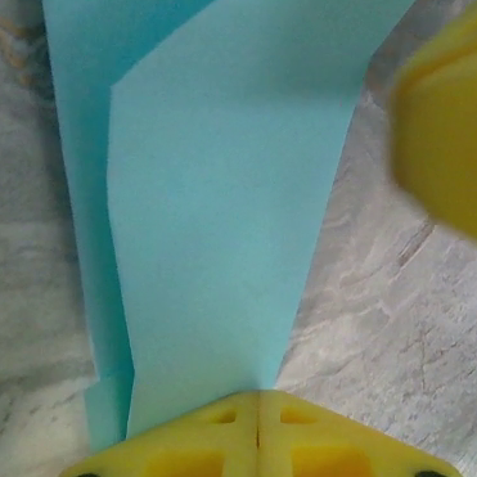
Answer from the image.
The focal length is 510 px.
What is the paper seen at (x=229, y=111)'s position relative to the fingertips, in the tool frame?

Travel 0.4 centimeters to the left, 5.5 centimeters up and 0.9 centimeters forward.

